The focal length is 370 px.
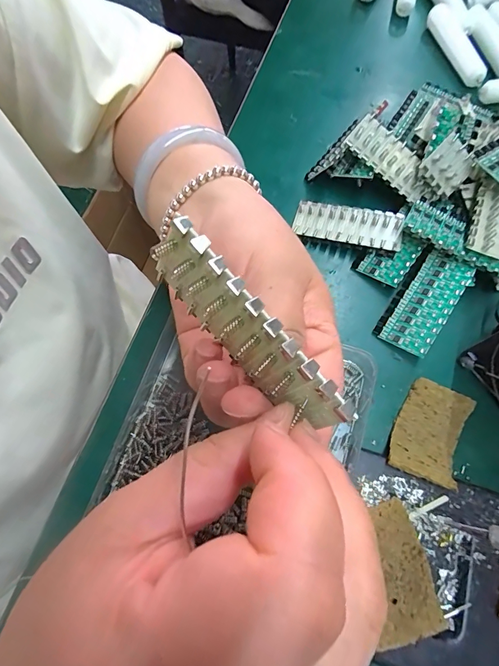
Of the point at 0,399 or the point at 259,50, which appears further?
the point at 259,50

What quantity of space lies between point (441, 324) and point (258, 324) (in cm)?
18.1

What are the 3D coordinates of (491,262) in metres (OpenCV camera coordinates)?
(0.160, -0.046, 0.243)

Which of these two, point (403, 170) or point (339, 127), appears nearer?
point (403, 170)

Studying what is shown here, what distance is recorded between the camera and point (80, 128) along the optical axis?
22.3cm

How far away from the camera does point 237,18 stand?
0.846 m

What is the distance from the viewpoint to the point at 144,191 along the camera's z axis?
0.212m

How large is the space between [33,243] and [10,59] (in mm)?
87

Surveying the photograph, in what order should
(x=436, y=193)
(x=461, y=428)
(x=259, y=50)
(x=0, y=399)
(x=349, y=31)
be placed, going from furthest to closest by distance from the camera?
(x=259, y=50) > (x=349, y=31) > (x=436, y=193) > (x=461, y=428) > (x=0, y=399)

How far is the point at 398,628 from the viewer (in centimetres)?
18.7

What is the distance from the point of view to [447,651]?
0.187m

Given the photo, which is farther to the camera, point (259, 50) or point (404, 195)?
point (259, 50)

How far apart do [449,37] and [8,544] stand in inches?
20.43

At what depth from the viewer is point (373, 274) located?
0.264 metres

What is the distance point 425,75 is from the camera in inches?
12.96

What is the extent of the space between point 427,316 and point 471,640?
0.177 meters

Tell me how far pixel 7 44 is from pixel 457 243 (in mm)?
277

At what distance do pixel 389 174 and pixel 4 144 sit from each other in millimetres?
237

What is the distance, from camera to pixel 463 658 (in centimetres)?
18.5

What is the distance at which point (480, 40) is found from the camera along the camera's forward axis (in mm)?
329

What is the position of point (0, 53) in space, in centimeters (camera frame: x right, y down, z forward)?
(-11.8, -13.2, 17.4)

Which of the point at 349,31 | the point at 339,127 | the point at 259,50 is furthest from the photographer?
the point at 259,50

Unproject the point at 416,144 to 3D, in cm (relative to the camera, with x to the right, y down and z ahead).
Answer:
(12.2, -13.8, 27.0)
